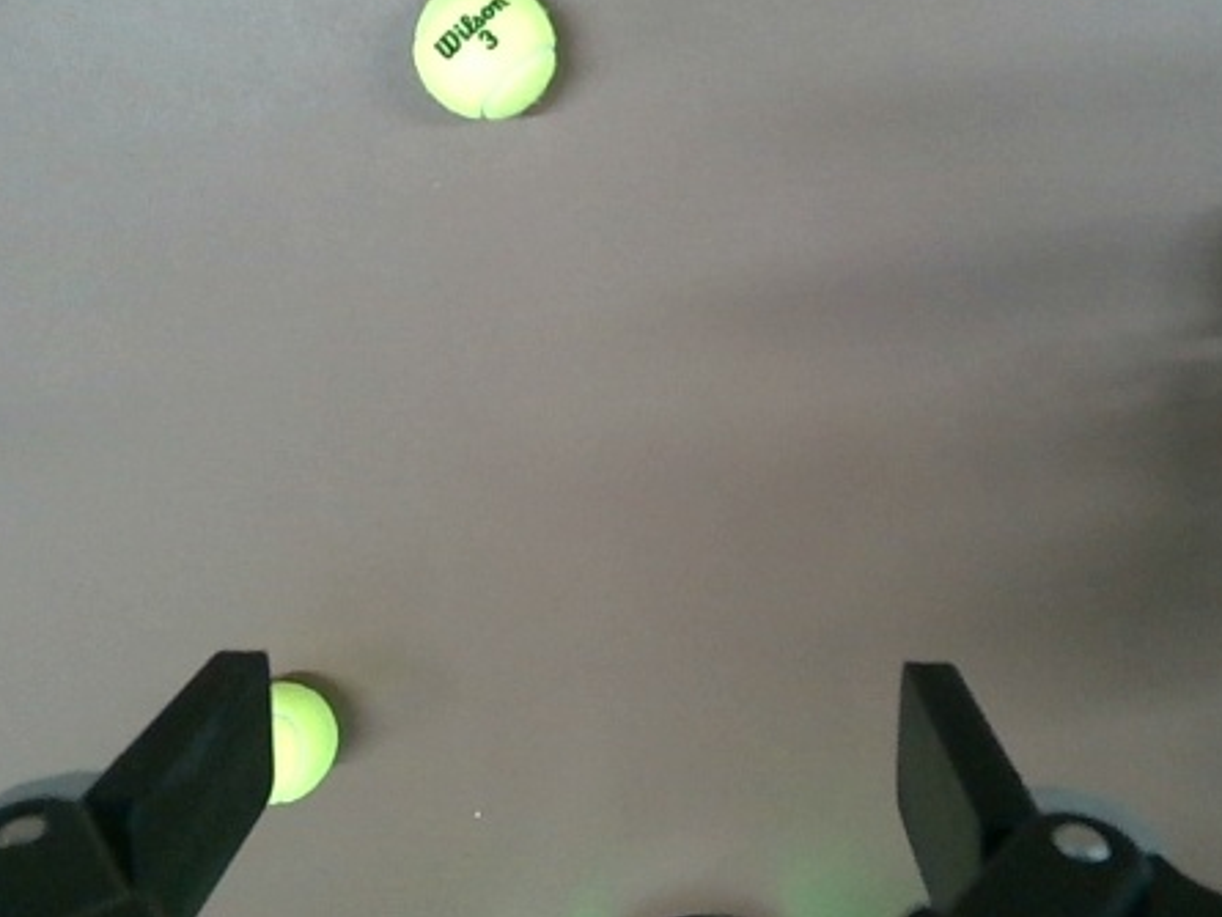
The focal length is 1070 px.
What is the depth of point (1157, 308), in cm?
60.1
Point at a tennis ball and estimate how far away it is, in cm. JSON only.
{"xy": [484, 34], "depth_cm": 49.5}
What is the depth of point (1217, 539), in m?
0.64
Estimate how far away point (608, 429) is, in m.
0.61
